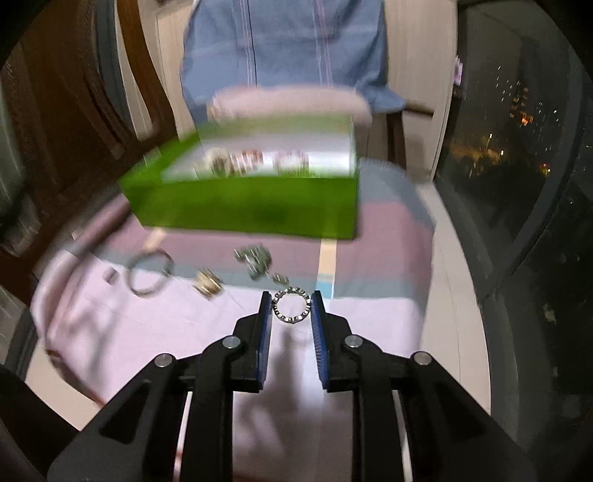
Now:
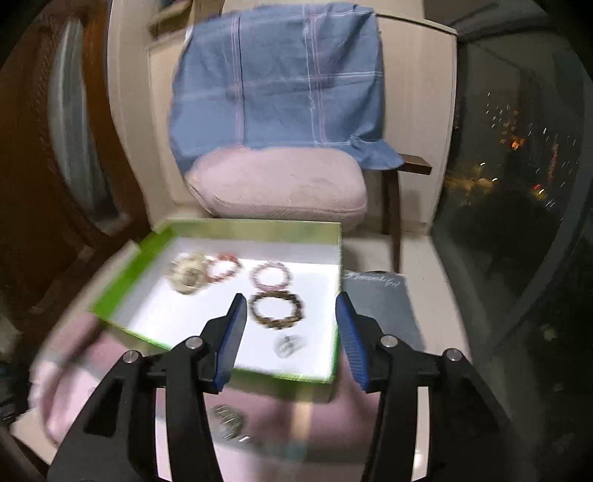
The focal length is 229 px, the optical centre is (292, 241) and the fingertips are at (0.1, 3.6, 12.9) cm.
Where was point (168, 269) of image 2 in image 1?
[196, 163]
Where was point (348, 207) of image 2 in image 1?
[357, 115]
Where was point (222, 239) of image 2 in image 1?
[244, 139]
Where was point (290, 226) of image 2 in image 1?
[308, 119]
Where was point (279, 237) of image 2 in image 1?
[296, 131]
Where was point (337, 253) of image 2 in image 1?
[349, 141]
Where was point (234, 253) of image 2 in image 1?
[256, 148]
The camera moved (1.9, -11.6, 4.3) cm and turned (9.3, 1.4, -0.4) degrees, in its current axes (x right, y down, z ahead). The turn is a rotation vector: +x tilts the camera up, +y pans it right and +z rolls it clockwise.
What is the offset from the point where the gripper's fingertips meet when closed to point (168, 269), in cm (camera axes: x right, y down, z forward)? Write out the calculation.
In image 1: (196, 163)
Lens distortion: too large to triangulate
Depth ≈ 30.3 cm
Right of the camera ≈ -18.4 cm
Down from the camera ≈ 4.2 cm
From the fingertips = (right, down, depth) - fingertips = (-18.4, 4.2, 30.3) - (0.1, 3.6, 12.9) = (-18.5, 0.6, 17.4) cm
Would the fingertips close on that exact spot? no
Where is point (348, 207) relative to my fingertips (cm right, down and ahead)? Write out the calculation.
In image 1: (357, 115)
Lens distortion: too large to triangulate
Depth ≈ 36.3 cm
Right of the camera ≈ 9.0 cm
Down from the camera ≈ -5.6 cm
From the fingertips = (right, down, depth) - fingertips = (9.0, -5.6, 36.3) - (0.1, 3.6, 12.9) = (8.9, -9.2, 23.4) cm
Would the fingertips close on that exact spot? no
